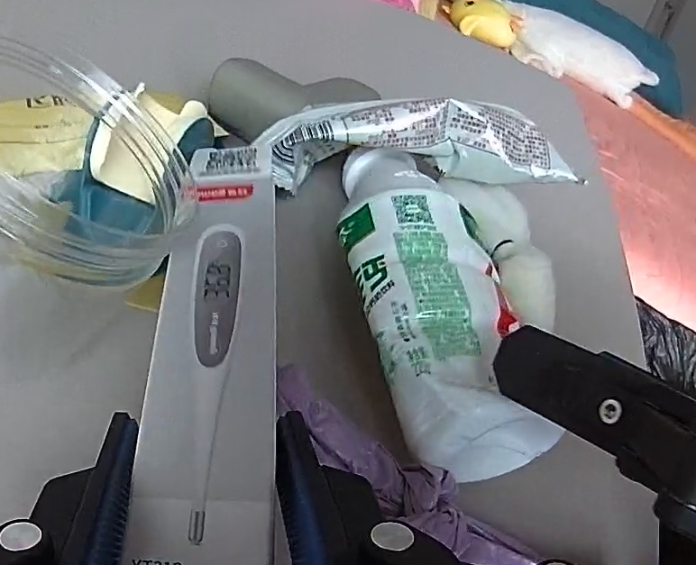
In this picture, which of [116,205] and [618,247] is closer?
[116,205]

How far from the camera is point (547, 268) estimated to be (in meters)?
0.20

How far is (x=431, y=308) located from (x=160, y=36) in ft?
0.85

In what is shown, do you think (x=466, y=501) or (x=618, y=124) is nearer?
(x=466, y=501)

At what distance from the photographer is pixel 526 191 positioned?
0.32 m

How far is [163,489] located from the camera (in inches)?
3.66

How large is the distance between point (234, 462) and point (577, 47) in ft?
5.83

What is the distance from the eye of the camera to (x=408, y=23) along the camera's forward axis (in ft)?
1.54

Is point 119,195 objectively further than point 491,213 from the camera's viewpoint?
No

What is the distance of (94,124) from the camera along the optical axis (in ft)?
0.52

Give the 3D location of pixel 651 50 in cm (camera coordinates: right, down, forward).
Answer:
(118.3, -84.6, 173.1)

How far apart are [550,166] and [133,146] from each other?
157 millimetres

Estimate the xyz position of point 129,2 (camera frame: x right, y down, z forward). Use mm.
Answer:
(-145, -205, 341)

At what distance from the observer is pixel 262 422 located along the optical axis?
0.349 ft

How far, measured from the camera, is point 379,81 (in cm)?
35.2

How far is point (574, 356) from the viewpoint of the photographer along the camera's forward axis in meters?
0.13

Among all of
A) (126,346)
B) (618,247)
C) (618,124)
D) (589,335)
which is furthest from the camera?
(618,124)

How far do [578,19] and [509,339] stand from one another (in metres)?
1.94

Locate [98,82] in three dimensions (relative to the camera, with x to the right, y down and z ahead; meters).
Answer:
(-0.071, -0.061, 0.146)

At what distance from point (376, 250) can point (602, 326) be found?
5.74 inches

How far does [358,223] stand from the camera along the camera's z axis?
7.40 inches

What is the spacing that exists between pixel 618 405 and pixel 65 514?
0.11 m

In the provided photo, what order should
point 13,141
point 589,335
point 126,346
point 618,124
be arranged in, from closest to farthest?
1. point 126,346
2. point 13,141
3. point 589,335
4. point 618,124
